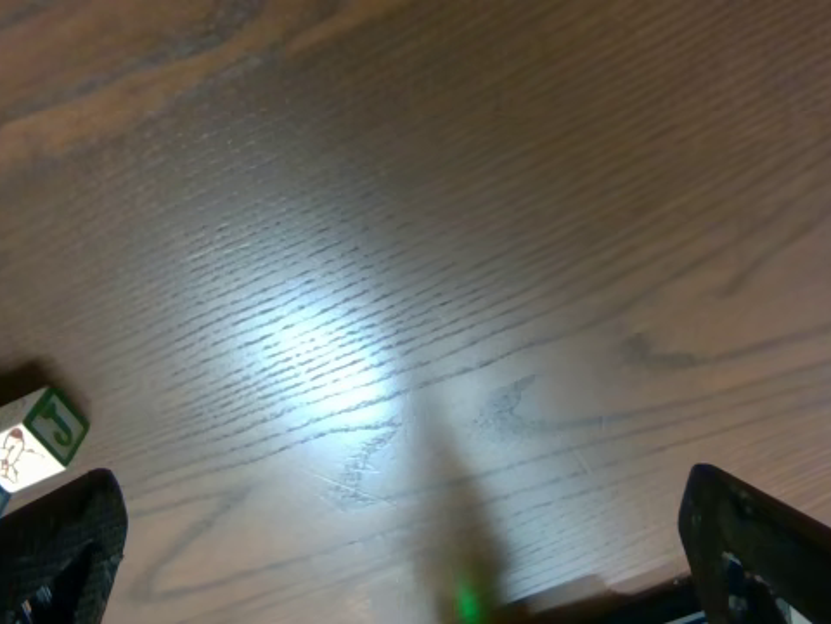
**Tell me how far the end effector's fingertips are from the block at x=25, y=444. (in inches) No need to be exact.**
~8 in

